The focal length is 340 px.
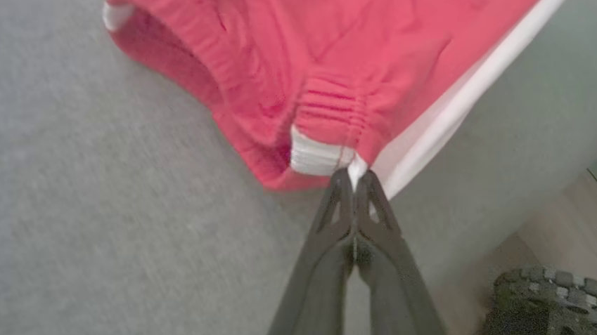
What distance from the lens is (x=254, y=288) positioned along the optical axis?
177 mm

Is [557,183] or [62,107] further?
[557,183]

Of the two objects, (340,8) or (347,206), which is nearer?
(347,206)

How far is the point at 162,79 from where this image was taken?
192mm

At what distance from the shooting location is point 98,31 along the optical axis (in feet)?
0.64

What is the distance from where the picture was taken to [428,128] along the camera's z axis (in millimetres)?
113

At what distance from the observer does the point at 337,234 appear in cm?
7.8

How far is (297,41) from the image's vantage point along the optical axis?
0.635ft

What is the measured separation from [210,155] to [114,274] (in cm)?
6.7

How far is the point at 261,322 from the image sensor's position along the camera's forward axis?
17.5cm

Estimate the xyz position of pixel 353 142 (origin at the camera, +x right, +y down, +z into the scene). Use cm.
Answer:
(1.7, -0.8, 10.5)

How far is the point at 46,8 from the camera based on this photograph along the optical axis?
19.4 centimetres

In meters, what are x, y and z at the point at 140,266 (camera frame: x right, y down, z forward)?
(-0.070, 0.044, 0.167)

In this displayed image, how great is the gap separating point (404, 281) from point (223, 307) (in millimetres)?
126

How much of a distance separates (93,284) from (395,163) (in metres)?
0.14

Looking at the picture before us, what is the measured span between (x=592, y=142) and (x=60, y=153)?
396 mm

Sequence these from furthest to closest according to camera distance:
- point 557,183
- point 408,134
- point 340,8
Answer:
point 557,183 → point 340,8 → point 408,134

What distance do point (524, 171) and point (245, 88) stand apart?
0.716 ft

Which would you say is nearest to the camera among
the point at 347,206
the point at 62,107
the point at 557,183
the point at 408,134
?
the point at 347,206

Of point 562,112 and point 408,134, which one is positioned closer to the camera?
point 408,134

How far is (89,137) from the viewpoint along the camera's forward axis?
0.18 m

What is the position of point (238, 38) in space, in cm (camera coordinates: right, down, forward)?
(-2.9, -6.4, 17.2)

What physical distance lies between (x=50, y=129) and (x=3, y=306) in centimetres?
7.7
